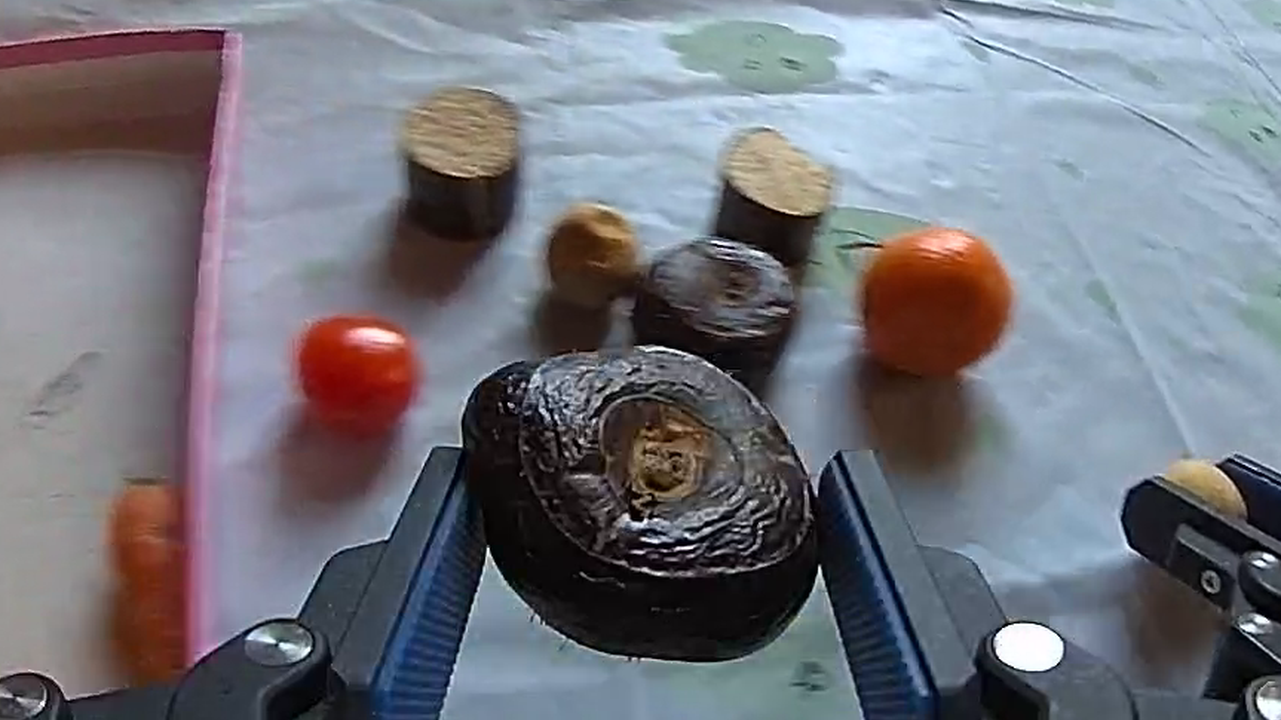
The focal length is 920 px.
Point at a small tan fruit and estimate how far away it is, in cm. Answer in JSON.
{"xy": [593, 254], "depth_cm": 22.7}
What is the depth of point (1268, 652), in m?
0.11
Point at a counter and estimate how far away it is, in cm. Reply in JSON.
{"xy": [1042, 141], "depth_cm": 32.1}
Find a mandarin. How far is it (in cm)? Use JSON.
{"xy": [934, 302], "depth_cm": 21.8}
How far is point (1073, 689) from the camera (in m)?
0.07
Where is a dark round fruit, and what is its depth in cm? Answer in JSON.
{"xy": [717, 299], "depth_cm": 22.0}
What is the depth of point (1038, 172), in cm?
30.9
